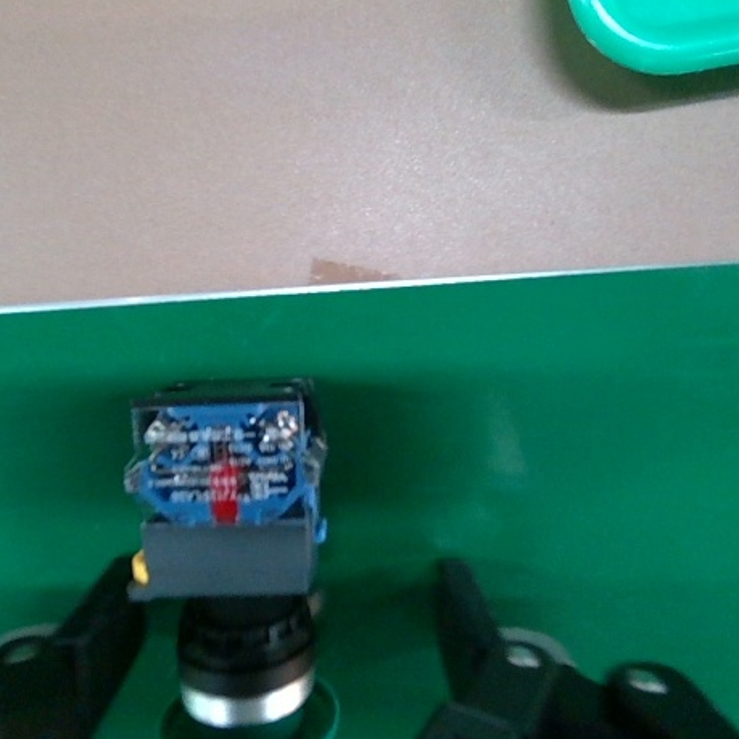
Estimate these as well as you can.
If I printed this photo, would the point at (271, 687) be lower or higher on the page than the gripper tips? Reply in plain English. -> The point at (271, 687) is lower in the photo.
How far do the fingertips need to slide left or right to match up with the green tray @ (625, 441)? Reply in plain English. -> The off-center distance of the green tray @ (625, 441) from the gripper centerline is 0.075 m right.
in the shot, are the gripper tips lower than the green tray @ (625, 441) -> Yes.
